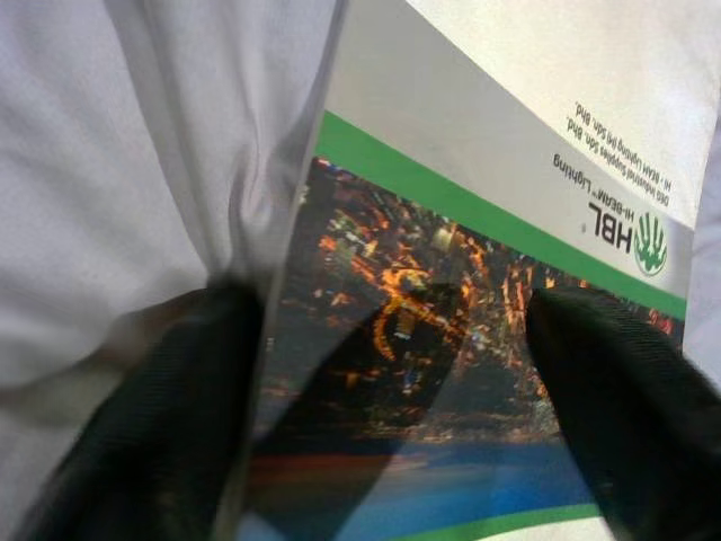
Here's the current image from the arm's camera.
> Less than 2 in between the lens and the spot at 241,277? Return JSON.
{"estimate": false}
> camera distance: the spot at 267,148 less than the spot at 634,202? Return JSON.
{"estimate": true}
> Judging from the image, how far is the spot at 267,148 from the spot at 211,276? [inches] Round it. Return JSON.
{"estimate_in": 1}
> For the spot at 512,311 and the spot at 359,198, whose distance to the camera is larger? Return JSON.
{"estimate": "spot at 512,311"}
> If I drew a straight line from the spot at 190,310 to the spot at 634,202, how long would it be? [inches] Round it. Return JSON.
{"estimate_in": 6}
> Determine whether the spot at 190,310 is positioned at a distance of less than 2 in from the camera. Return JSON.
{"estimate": false}
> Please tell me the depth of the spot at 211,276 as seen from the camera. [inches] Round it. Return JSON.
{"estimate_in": 3}
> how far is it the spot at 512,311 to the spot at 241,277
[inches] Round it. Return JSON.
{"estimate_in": 3}
